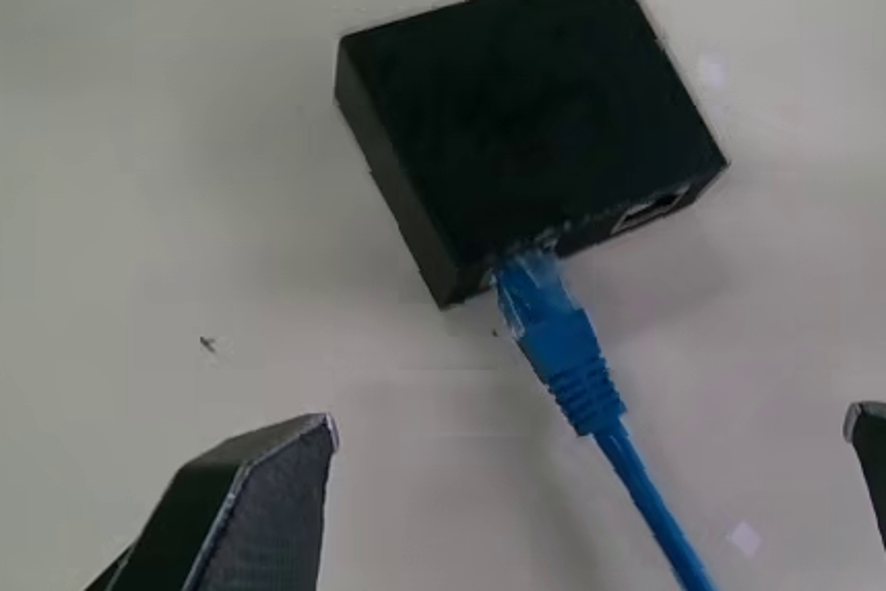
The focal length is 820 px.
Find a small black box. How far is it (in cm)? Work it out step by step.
Position in the image: (523, 118)
Edges: (375, 180), (665, 58)
Apparent span = √((665 − 375)² + (180 − 58)²) = 315 px
True span ≈ 5.6 cm
Distance = focal length × true span ÷ apparent span = 820 × 5.6 ÷ 315 = 14.6 cm
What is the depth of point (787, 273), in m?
0.152
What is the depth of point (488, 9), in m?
0.137
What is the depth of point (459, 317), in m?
0.136
